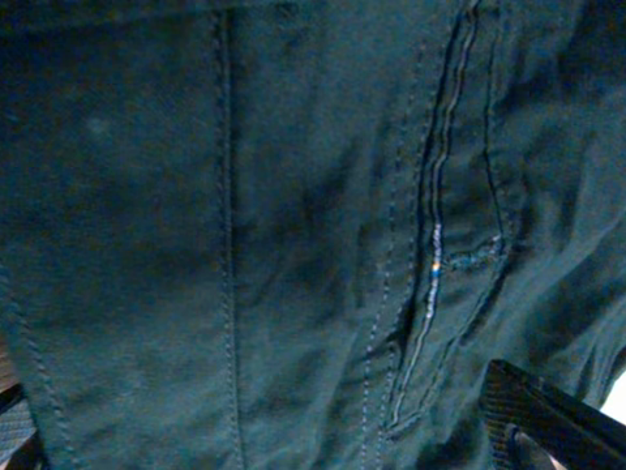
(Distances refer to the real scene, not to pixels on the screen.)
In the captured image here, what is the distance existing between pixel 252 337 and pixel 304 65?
0.067 metres

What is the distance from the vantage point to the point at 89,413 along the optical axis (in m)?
0.087

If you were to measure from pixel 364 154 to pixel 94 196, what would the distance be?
0.069 meters

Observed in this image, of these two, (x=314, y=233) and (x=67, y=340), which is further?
(x=314, y=233)

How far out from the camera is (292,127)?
0.320ft

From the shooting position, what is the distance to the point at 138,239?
0.281ft

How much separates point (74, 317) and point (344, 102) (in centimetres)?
7.8

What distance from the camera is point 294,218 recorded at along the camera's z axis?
0.109 meters

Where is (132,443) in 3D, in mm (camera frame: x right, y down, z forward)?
(-43, 50, 98)

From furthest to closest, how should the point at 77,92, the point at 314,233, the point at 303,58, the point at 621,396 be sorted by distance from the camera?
the point at 621,396
the point at 314,233
the point at 303,58
the point at 77,92

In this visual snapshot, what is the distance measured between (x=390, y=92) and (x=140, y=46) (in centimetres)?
6.6

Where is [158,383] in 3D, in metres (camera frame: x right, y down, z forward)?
(-0.036, 0.035, 0.096)

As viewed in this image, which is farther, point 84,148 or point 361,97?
point 361,97

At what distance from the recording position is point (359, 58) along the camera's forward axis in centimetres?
10.2

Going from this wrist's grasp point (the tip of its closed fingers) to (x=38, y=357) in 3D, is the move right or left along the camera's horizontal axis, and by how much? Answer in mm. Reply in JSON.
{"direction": "left", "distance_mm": 45}

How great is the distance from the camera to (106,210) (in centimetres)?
8.0

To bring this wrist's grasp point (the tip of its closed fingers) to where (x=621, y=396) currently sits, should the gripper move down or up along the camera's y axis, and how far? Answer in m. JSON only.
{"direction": "down", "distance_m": 0.109}

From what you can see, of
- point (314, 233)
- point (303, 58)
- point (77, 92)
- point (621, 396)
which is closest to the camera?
point (77, 92)

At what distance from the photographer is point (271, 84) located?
0.089 m

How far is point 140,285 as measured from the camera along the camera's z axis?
3.43 inches

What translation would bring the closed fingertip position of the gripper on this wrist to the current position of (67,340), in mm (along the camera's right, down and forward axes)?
(-41, -13, -14)

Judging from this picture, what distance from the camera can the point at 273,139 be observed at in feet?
0.313

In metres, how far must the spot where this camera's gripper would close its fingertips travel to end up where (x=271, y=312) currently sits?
0.022

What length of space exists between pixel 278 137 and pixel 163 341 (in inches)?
2.09

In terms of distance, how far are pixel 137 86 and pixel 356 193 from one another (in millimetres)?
66

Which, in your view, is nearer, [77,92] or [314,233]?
[77,92]

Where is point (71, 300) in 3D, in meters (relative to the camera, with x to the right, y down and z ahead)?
(-0.048, 0.013, 0.080)
